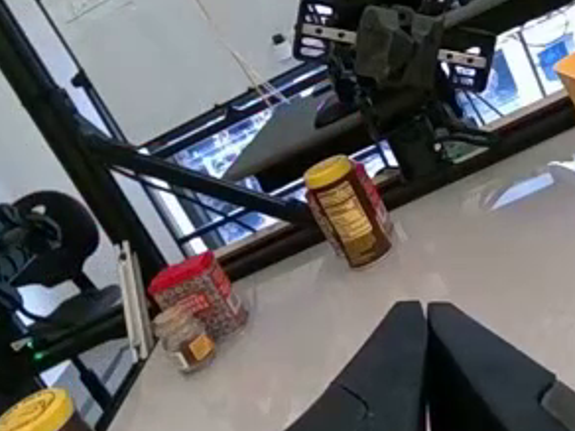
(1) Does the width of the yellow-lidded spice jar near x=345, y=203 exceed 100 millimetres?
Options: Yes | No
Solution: No
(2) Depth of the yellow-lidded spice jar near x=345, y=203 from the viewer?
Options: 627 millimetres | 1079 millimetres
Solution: 627 millimetres
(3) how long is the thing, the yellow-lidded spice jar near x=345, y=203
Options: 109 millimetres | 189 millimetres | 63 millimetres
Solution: 109 millimetres
